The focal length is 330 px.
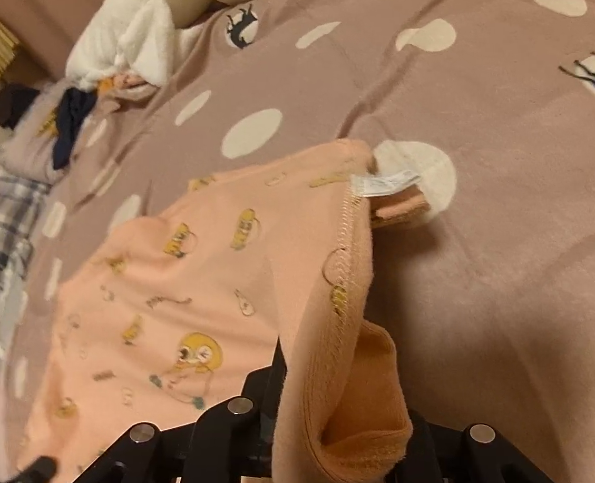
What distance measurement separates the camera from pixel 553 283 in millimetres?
108

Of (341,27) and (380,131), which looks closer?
(380,131)

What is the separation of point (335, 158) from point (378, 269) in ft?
0.234

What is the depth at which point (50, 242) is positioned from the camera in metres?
0.482

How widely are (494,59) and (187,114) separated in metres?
0.374

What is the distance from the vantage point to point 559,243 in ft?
0.374

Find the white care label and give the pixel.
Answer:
[383,183]

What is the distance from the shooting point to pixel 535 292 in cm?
11.1

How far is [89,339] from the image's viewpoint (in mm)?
212

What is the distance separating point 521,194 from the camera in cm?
13.6

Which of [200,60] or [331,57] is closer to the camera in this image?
[331,57]

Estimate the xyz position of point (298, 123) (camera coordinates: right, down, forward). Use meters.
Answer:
(0.000, -0.100, 0.263)

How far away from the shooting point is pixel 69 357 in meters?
0.215

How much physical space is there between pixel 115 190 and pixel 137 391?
0.339 meters

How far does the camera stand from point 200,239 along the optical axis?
186 mm

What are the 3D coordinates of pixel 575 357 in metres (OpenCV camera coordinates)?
(0.110, 0.044, 0.088)

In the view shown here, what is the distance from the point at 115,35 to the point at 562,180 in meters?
0.700

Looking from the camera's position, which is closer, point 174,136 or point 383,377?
point 383,377
